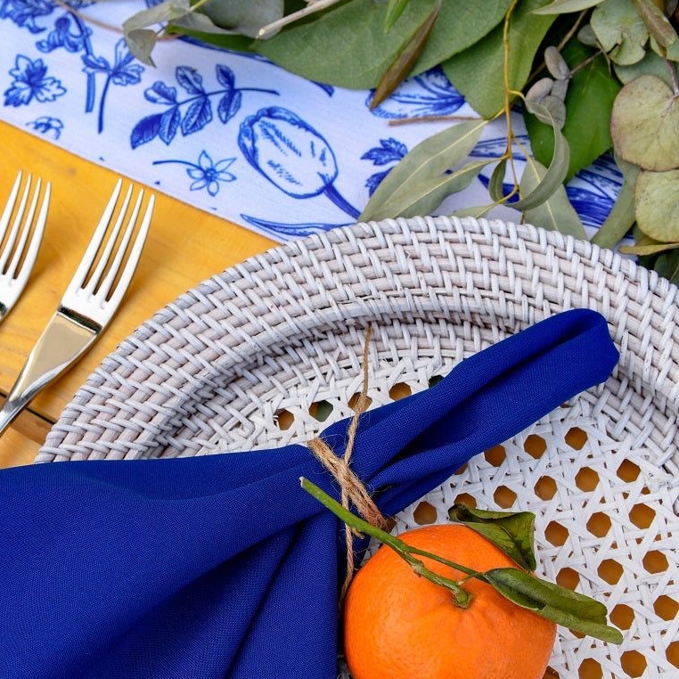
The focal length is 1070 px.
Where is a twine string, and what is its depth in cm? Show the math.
Pixel: (347, 477)
Edge pixels: (342, 597), (369, 327)
Size in the image = sqrt((369 - 342)^2 + (597 - 327)^2) = 271 px
Physical size: about 9.1 cm
Distance = focal length * physical size / size in the image = 1070 * 9.1 / 271 = 35.9 cm
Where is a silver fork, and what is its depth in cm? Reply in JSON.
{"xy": [66, 331], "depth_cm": 45.5}
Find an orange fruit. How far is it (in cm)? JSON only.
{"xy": [443, 635], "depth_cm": 31.8}
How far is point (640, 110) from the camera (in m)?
0.42
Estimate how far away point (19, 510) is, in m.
0.36
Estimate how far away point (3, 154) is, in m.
0.50
